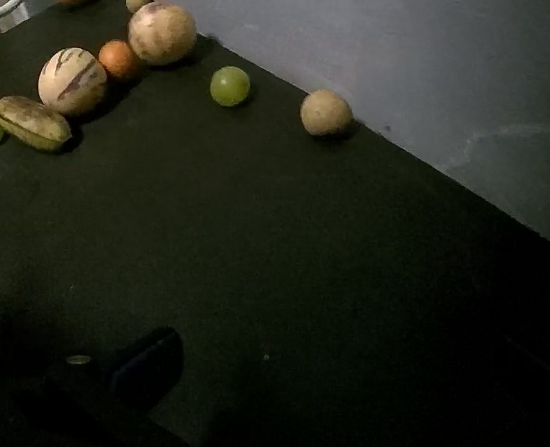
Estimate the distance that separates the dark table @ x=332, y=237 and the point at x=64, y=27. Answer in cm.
43.8
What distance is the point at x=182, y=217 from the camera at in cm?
24.8
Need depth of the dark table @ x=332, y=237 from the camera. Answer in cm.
22.2
